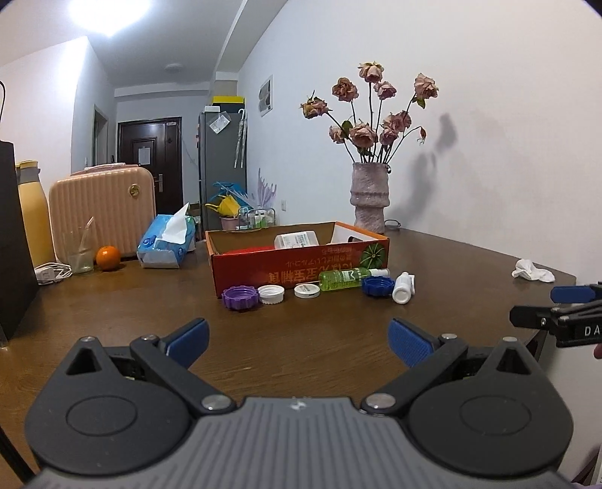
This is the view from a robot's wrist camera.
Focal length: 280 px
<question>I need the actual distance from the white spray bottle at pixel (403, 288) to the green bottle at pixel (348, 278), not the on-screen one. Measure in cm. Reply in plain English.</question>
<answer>Around 9.5 cm, point to point.</answer>
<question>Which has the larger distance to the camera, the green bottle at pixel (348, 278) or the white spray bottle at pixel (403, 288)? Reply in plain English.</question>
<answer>My answer is the green bottle.</answer>
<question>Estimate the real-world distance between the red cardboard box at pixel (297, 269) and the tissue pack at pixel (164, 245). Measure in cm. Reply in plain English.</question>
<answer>approx 29.2 cm</answer>
